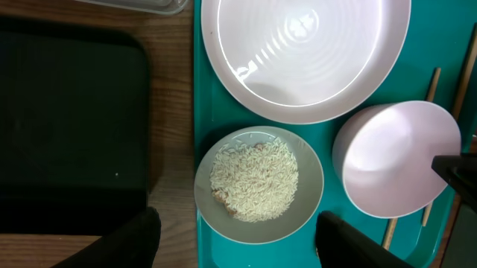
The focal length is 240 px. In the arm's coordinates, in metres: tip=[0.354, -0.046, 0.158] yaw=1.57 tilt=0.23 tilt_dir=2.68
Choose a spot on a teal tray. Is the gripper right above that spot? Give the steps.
Teal tray: at (443, 18)
Spot straight below the gripper: (223, 136)
Gap right in the picture ≈ 0.222 m
Gap up in the picture ≈ 0.111 m
Picture right, in the arm's axes = (cos(yaw), sin(yaw)) = (cos(1.57), sin(1.57)) = (0.001, 1.000)
Picture up, in the arm's axes = (-sin(yaw), cos(yaw)) = (-1.000, 0.001)
Move = gap right × picture right + gap up × picture up = 0.222 × (0.001, 1.000) + 0.111 × (-1.000, 0.001) = (-0.111, 0.222) m
New position = tip + move = (0.354, -0.046) + (-0.111, 0.222) = (0.243, 0.176) m
Length of the move = √((-0.111)² + 0.222²) = 0.248 m
Lined up (within 0.02 m)? 0.248 ≥ 0.02, so no
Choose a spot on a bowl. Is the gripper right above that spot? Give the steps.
Bowl: at (269, 231)
Spot straight below the gripper: (223, 136)
Gap right in the picture ≈ 0.045 m
Gap up in the picture ≈ -0.101 m
Picture right, in the arm's axes = (cos(yaw), sin(yaw)) = (cos(1.57), sin(1.57)) = (0.001, 1.000)
Picture up, in the arm's axes = (-sin(yaw), cos(yaw)) = (-1.000, 0.001)
Move = gap right × picture right + gap up × picture up = 0.045 × (0.001, 1.000) + (-0.101) × (-1.000, 0.001) = (0.101, 0.045) m
New position = tip + move = (0.354, -0.046) + (0.101, 0.045) = (0.455, -0.001) m
Length of the move = √(0.101² + 0.045²) = 0.111 m
Lined up (within 0.02 m)? 0.111 ≥ 0.02, so no
